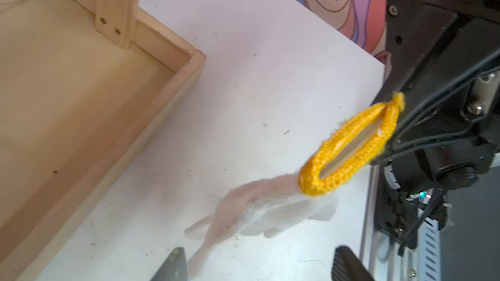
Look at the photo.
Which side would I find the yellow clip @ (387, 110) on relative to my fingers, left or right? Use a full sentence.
The lateral correction needed for the yellow clip @ (387, 110) is to the right.

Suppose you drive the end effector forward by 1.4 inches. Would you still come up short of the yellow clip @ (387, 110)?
Yes.

